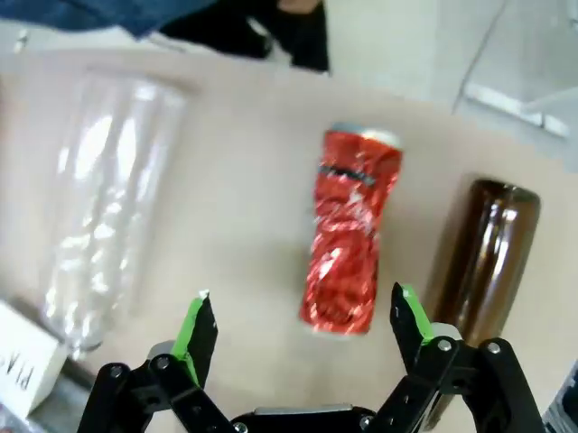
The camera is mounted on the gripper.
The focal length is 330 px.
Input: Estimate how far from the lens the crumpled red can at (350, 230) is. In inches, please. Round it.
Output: 8 in
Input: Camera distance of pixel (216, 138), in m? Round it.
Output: 0.25 m
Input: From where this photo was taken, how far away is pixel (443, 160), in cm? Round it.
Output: 20 cm
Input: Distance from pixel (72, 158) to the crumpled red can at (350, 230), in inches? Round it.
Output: 12 in
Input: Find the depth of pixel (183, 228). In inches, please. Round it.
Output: 10 in
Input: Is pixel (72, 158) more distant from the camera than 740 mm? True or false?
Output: false
